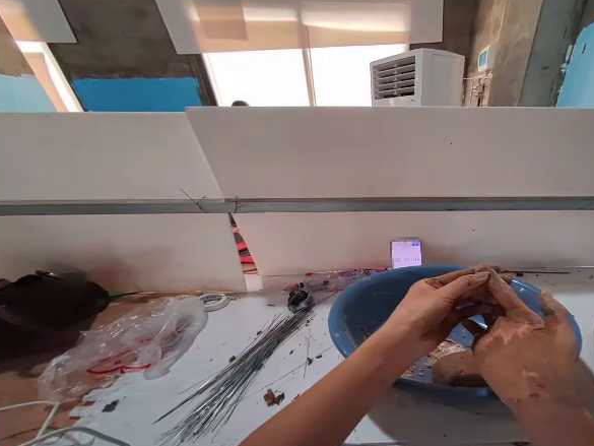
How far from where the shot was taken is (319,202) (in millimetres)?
728

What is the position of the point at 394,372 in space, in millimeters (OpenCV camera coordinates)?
(96, 204, 281)

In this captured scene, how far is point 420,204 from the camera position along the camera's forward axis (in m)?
0.671

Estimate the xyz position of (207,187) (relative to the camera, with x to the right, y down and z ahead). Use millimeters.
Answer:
(-175, -91, 795)

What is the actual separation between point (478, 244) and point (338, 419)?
28.63 inches

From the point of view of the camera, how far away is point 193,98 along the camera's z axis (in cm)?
450.0

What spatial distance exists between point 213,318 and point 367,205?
19.40 inches

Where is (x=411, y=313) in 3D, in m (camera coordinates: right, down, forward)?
(0.114, 0.120, 0.289)

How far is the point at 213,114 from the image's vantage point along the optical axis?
781 millimetres

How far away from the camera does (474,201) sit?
25.67 inches

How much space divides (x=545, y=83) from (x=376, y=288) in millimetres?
2020

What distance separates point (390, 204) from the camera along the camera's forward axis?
680 millimetres

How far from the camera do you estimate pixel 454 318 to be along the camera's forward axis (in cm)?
32.0

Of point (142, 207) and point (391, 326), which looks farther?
point (142, 207)

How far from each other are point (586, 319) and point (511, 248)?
1.050 ft

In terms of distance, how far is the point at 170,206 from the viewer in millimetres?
832

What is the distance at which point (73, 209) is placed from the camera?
910 millimetres

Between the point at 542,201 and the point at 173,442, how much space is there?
2.938ft

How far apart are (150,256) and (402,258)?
633 mm
